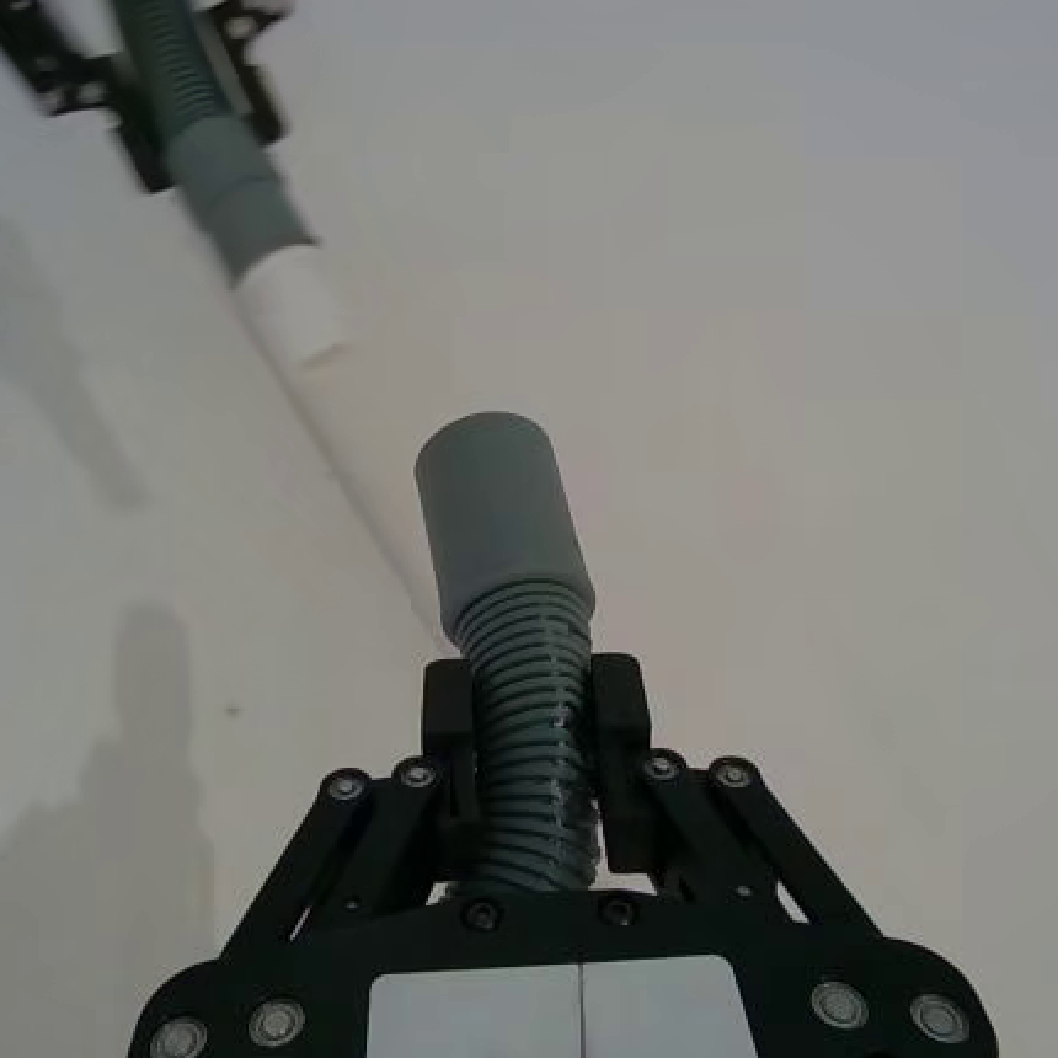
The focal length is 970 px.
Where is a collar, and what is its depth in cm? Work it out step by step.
Pixel: (490, 505)
Edges: (429, 542), (567, 503)
Span in pixels = sqrt((567 - 429)**2 + (542 - 503)**2) = 143 px
Real span ~ 2.6 cm
Distance from the camera = focal length * real span / span in pixels = 970 * 2.6 / 143 = 17.6 cm
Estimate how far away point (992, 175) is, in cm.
40.7
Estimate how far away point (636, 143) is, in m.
0.432
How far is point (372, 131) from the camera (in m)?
0.478
